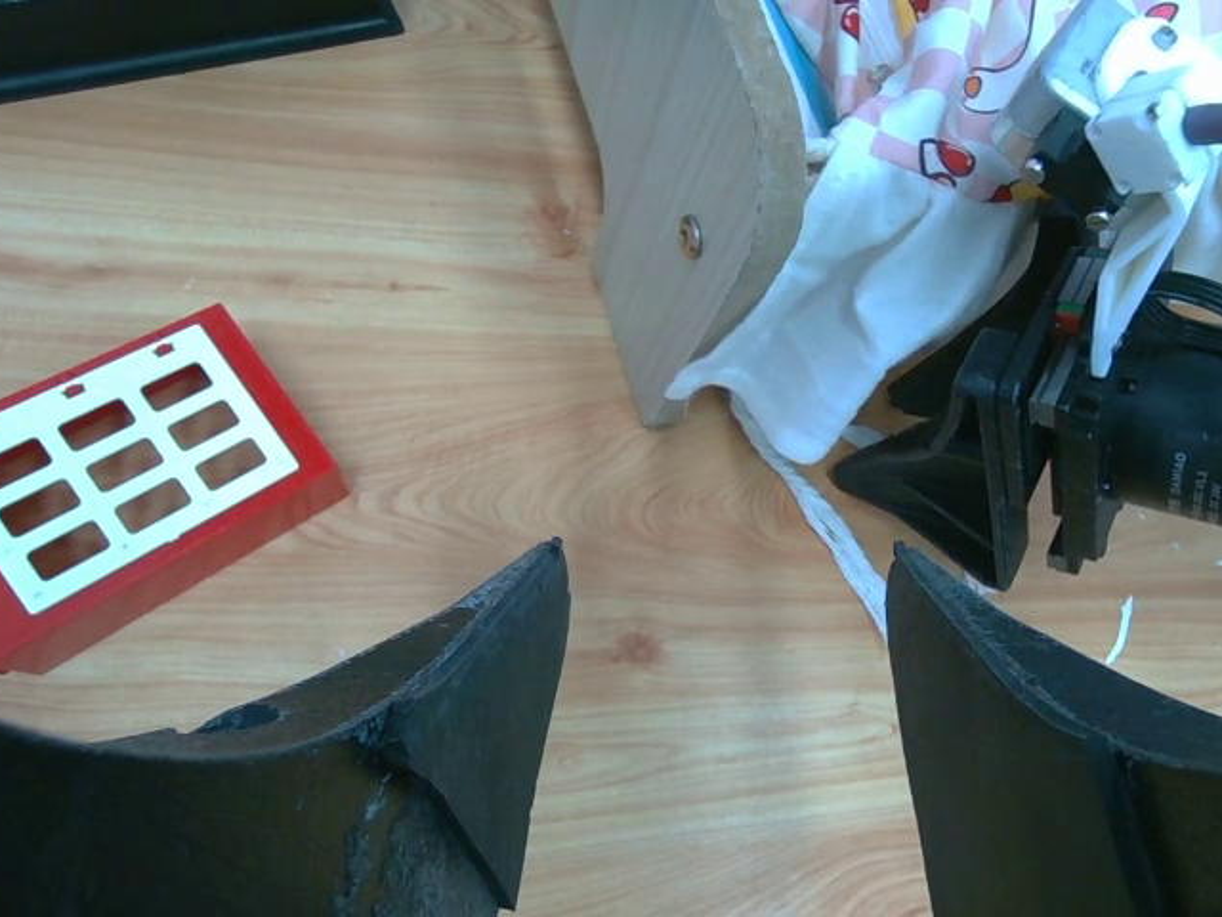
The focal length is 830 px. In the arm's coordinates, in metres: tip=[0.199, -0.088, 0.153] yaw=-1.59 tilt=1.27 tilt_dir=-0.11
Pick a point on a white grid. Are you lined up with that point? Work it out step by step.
White grid: pixel (31, 421)
Spot straight below the gripper: (603, 664)
Offset right in the image ≈ -0.165 m
Offset up in the image ≈ 0.053 m
Image right, in the arm's axes = (cos(yaw), sin(yaw)) = (cos(-1.59), sin(-1.59)) = (-0.019, -1.000)
Image up, in the arm's axes = (-sin(yaw), cos(yaw)) = (1.000, -0.019)
Move = offset right × image right + offset up × image up = -0.165 × (-0.019, -1.000) + 0.053 × (1.000, -0.019) = (0.056, 0.164) m
Target = tip + move = (0.199, -0.088) + (0.056, 0.164) = (0.255, 0.076) m
Distance to move = √(0.056² + 0.164²) = 0.173 m
Lined up (within 0.02 m)? 0.173 ≥ 0.02, so no
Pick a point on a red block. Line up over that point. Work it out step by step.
Red block: pixel (121, 478)
Spot straight below the gripper: (603, 664)
Offset right in the image ≈ -0.141 m
Offset up in the image ≈ 0.039 m
Image right, in the arm's axes = (cos(yaw), sin(yaw)) = (cos(-1.59), sin(-1.59)) = (-0.019, -1.000)
Image up, in the arm's axes = (-sin(yaw), cos(yaw)) = (1.000, -0.019)
Move = offset right × image right + offset up × image up = -0.141 × (-0.019, -1.000) + 0.039 × (1.000, -0.019) = (0.042, 0.140) m
Target = tip + move = (0.199, -0.088) + (0.042, 0.140) = (0.241, 0.052) m
Distance to move = √(0.042² + 0.140²) = 0.146 m
Lined up before the move (within 0.02 m)? 0.146 ≥ 0.02, so no
